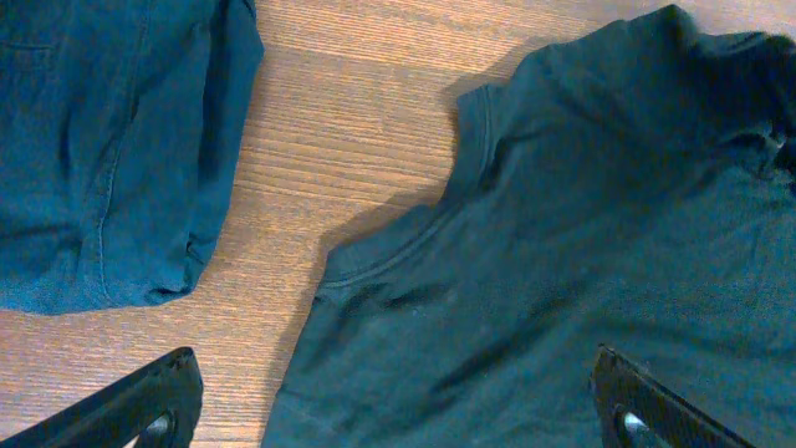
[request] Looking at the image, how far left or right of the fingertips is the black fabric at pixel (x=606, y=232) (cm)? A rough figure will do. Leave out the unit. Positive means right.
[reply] 14
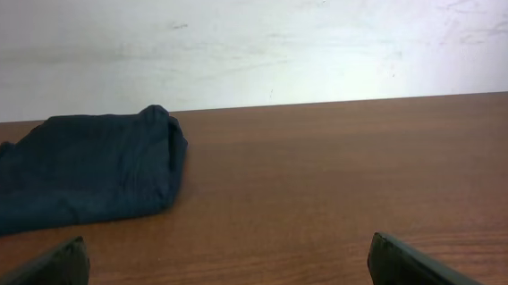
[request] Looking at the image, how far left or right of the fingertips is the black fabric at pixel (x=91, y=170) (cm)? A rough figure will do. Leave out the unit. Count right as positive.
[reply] -18
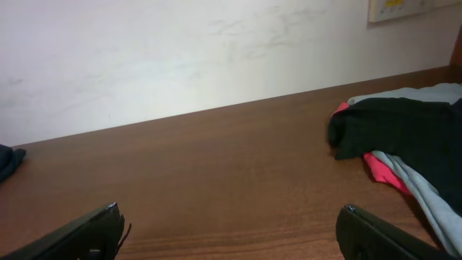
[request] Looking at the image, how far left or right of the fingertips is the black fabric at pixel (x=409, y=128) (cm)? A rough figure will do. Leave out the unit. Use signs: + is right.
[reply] 26
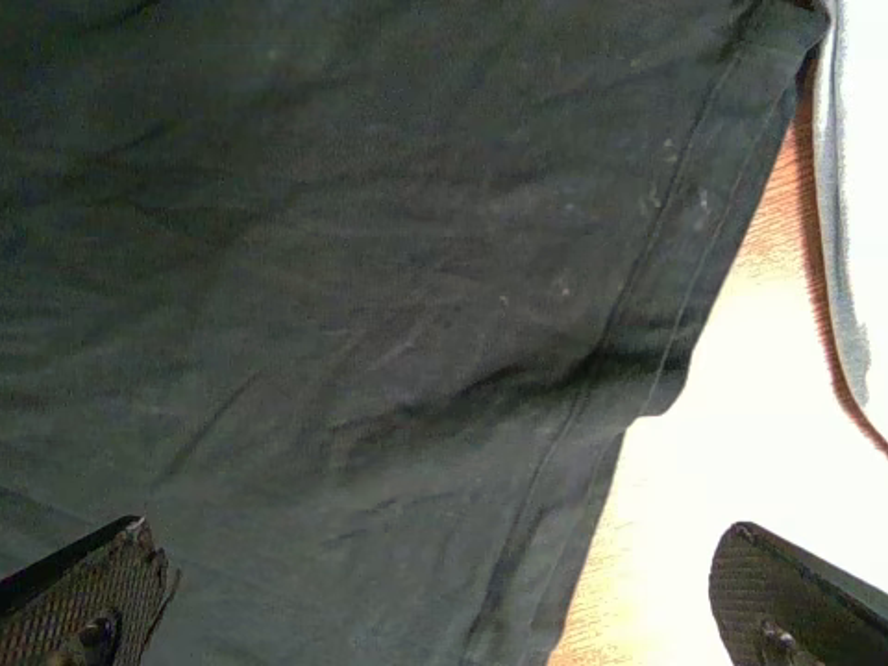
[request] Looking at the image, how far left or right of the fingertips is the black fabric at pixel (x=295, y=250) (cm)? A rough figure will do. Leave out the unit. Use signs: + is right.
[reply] -5
